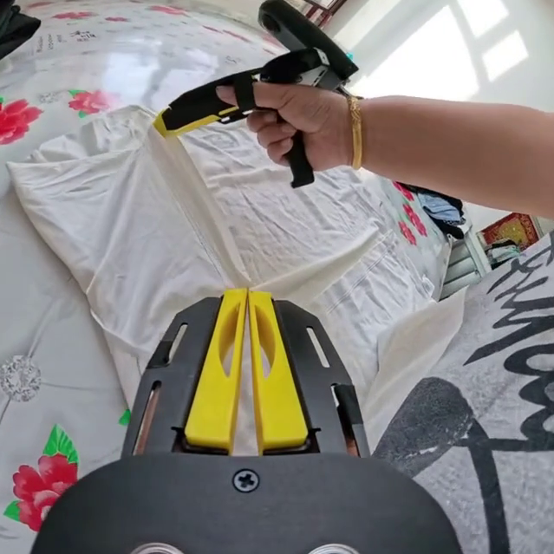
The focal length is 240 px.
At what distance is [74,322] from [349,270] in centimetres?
32.3

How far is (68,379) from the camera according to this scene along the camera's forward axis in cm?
11.6

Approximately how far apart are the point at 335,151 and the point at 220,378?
0.690ft

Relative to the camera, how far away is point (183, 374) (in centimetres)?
7.2

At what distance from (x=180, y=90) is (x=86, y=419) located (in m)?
0.484

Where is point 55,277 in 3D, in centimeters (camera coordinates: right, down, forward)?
(-16.7, -0.2, 13.6)

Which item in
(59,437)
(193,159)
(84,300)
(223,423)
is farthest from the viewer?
(193,159)

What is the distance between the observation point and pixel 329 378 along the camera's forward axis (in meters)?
0.078

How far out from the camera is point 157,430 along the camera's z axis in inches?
2.14

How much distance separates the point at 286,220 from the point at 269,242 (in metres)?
0.051

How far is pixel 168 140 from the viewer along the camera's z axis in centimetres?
25.8

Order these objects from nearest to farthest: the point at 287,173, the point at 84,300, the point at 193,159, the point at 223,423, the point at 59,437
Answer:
1. the point at 223,423
2. the point at 59,437
3. the point at 84,300
4. the point at 193,159
5. the point at 287,173

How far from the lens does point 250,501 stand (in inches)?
1.51

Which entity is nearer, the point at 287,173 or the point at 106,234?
the point at 106,234

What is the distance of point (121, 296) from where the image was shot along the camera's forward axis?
16.2 cm

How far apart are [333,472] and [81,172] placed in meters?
0.281

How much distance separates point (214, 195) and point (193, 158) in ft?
0.209

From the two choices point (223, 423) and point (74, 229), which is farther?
point (74, 229)

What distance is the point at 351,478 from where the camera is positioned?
4.4cm

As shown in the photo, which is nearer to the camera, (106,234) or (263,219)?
(106,234)

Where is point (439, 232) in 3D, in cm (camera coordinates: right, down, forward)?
(65.9, -18.3, 86.2)

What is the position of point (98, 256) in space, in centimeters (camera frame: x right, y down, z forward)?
(-14.2, -1.9, 16.2)

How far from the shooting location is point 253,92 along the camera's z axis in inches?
6.68
